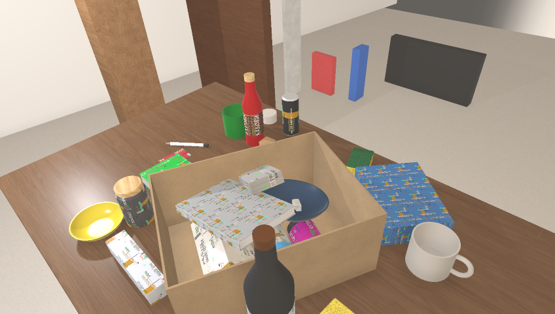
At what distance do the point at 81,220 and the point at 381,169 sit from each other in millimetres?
766

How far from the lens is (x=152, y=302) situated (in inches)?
27.88

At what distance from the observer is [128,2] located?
1647mm

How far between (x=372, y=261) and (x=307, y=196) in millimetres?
207

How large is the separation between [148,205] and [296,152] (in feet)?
1.254

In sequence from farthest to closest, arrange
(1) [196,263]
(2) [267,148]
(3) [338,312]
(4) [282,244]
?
(2) [267,148] > (1) [196,263] > (4) [282,244] > (3) [338,312]

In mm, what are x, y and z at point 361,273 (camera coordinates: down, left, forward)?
(244, -176, 746)

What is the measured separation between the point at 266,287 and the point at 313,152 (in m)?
0.473

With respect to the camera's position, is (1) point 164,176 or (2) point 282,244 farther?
(1) point 164,176

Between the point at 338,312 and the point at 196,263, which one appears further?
the point at 196,263

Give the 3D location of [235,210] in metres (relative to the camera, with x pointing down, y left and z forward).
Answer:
(0.104, 0.081, 0.697)

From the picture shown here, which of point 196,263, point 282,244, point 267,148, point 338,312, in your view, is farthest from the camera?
point 267,148

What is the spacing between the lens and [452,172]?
227.7 cm

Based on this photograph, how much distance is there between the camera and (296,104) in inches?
43.33

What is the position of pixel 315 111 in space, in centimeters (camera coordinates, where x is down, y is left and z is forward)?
(-37.5, -31.0, 294.8)

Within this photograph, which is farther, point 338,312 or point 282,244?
point 282,244

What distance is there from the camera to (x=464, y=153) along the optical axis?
2424mm

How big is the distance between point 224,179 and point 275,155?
0.137 metres

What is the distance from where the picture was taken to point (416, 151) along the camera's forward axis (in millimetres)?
2465

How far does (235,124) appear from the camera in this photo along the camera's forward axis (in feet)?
3.712

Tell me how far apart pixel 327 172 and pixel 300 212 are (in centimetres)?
12.5

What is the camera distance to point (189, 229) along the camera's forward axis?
2.830 ft

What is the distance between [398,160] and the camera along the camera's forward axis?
239.4 cm
